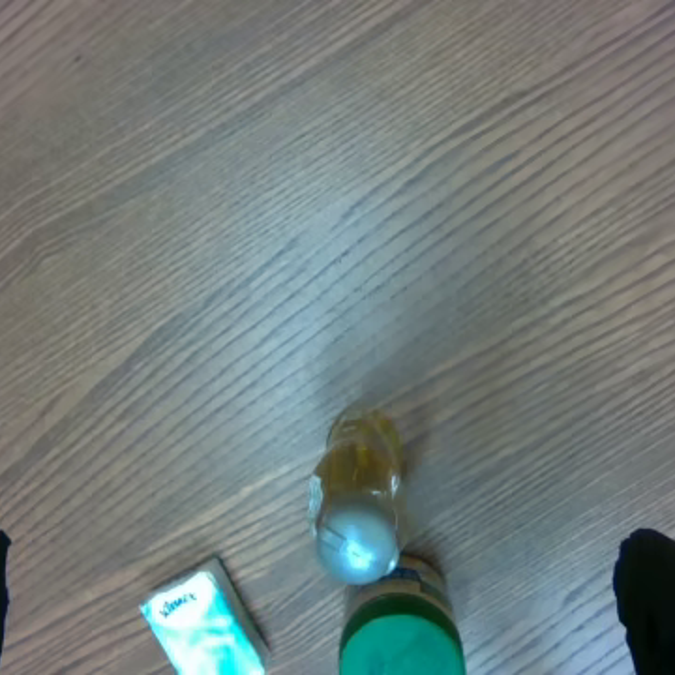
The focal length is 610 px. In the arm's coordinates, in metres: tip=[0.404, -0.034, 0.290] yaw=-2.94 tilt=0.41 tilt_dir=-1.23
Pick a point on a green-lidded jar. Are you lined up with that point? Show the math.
Green-lidded jar: at (400, 638)
Spot straight below the gripper: (356, 381)
Offset right in the image ~ 0.025 m
Offset up in the image ~ -0.123 m
Image right, in the arm's axes = (cos(yaw), sin(yaw)) = (cos(-2.94), sin(-2.94)) = (-0.980, -0.200)
Image up, in the arm's axes = (-sin(yaw), cos(yaw)) = (0.200, -0.980)
Move = offset right * image right + offset up * image up = 0.025 * (-0.980, -0.200) + (-0.123) * (0.200, -0.980) = (-0.049, 0.116) m
Goal = tip + move = (0.404, -0.034) + (-0.049, 0.116) = (0.355, 0.082) m
Distance to move = sqrt((-0.049)**2 + 0.116**2) = 0.126 m
Lined up (within 0.02 m)? 0.126 >= 0.02, so no
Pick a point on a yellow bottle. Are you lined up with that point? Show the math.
Yellow bottle: at (359, 471)
Spot straight below the gripper: (356, 381)
Offset right in the image ~ 0.003 m
Offset up in the image ~ -0.029 m
Image right, in the arm's axes = (cos(yaw), sin(yaw)) = (cos(-2.94), sin(-2.94)) = (-0.980, -0.200)
Image up, in the arm's axes = (-sin(yaw), cos(yaw)) = (0.200, -0.980)
Move = offset right * image right + offset up * image up = 0.003 * (-0.980, -0.200) + (-0.029) * (0.200, -0.980) = (-0.009, 0.028) m
Goal = tip + move = (0.404, -0.034) + (-0.009, 0.028) = (0.395, -0.006) m
Distance to move = sqrt((-0.009)**2 + 0.028**2) = 0.029 m
Lined up (within 0.02 m)? 0.029 >= 0.02, so no
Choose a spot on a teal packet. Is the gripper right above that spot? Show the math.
Teal packet: at (195, 615)
Spot straight below the gripper: (356, 381)
Offset right in the image ~ -0.097 m
Offset up in the image ~ -0.146 m
Image right, in the arm's axes = (cos(yaw), sin(yaw)) = (cos(-2.94), sin(-2.94)) = (-0.980, -0.200)
Image up, in the arm's axes = (-sin(yaw), cos(yaw)) = (0.200, -0.980)
Move = offset right * image right + offset up * image up = -0.097 * (-0.980, -0.200) + (-0.146) * (0.200, -0.980) = (0.066, 0.162) m
Goal = tip + move = (0.404, -0.034) + (0.066, 0.162) = (0.470, 0.128) m
Distance to move = sqrt(0.066**2 + 0.162**2) = 0.175 m
Lined up (within 0.02 m)? 0.175 >= 0.02, so no
